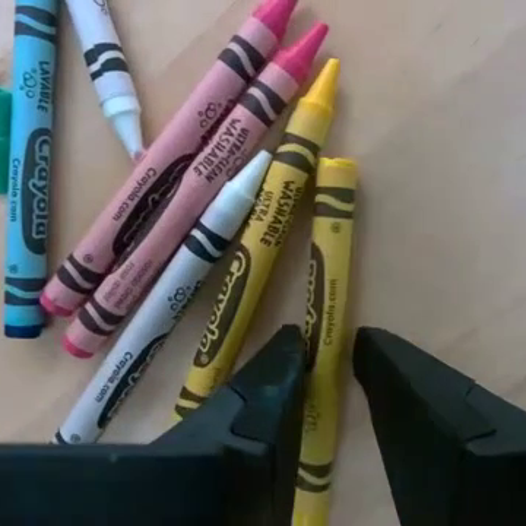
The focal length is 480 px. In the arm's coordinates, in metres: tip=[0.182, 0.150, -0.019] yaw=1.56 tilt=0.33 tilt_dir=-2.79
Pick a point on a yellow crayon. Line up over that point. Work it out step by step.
Yellow crayon: at (323, 329)
Going straight down, the gripper lands at: (340, 349)
Error right in the picture ≈ -0.003 m
Error up in the picture ≈ 0.007 m
Picture right, in the arm's axes = (cos(yaw), sin(yaw)) = (cos(1.56), sin(1.56)) = (0.011, 1.000)
Picture up, in the arm's axes = (-sin(yaw), cos(yaw)) = (-1.000, 0.011)
Move = error right · picture right + error up · picture up = -0.003 · (0.011, 1.000) + 0.007 · (-1.000, 0.011) = (-0.007, -0.003) m
Goal = tip + move = (0.182, 0.150) + (-0.007, -0.003) = (0.175, 0.147) m
Length of the move = √((-0.007)² + (-0.003)²) = 0.008 m
Lined up before moving (within 0.02 m)? 0.008 < 0.02, so yes
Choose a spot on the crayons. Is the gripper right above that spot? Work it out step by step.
Crayons: at (177, 233)
Going straight down, the gripper lands at: (340, 349)
Error right in the picture ≈ -0.035 m
Error up in the picture ≈ 0.027 m
Picture right, in the arm's axes = (cos(yaw), sin(yaw)) = (cos(1.56), sin(1.56)) = (0.011, 1.000)
Picture up, in the arm's axes = (-sin(yaw), cos(yaw)) = (-1.000, 0.011)
Move = error right · picture right + error up · picture up = -0.035 · (0.011, 1.000) + 0.027 · (-1.000, 0.011) = (-0.027, -0.035) m
Goal = tip + move = (0.182, 0.150) + (-0.027, -0.035) = (0.155, 0.115) m
Length of the move = √((-0.027)² + (-0.035)²) = 0.044 m
Lined up (within 0.02 m)? 0.044 ≥ 0.02, so no
